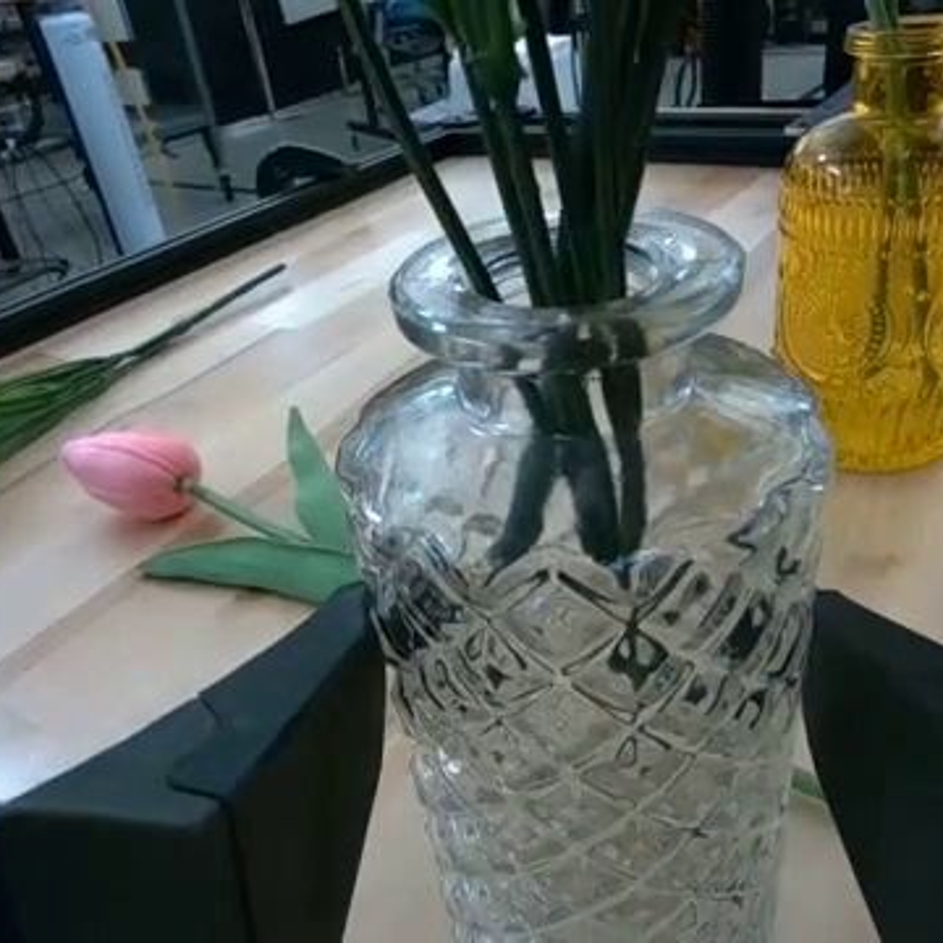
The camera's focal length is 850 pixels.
Pulling the yellow vase to centre it in the picture: is the trailing edge its left or right side? Answer in JSON.
=> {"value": "right"}
If someone accidentally deleted half the image and the leaf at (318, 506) survived, which half went, left or right? Answer in JSON.
=> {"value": "right"}
Sweeping your eyes across the image from right to left, which do you reach first, the leaf or the yellow vase? Answer in JSON.
=> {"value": "the yellow vase"}
If the robot collected items in top-down order as shown in the photo, which of the leaf or the yellow vase would be collected later? Answer in JSON.
=> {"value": "the leaf"}
